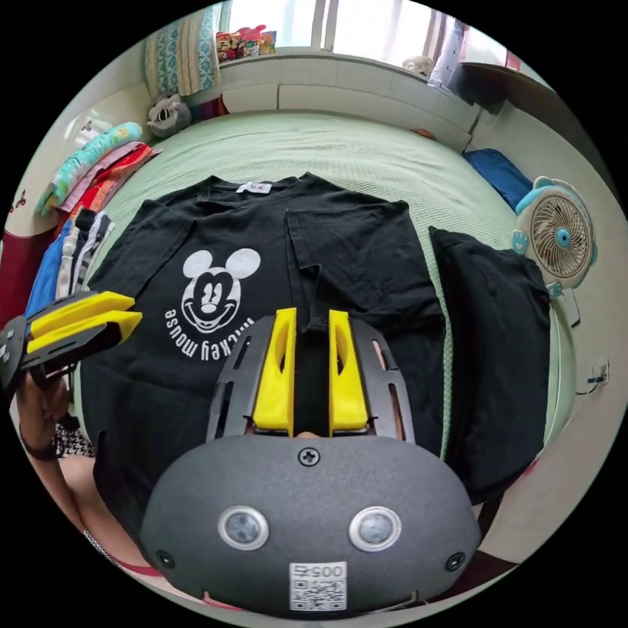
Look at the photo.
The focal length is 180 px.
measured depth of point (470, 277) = 6.0 inches.
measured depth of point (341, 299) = 7.3 inches.
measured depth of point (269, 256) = 8.2 inches.
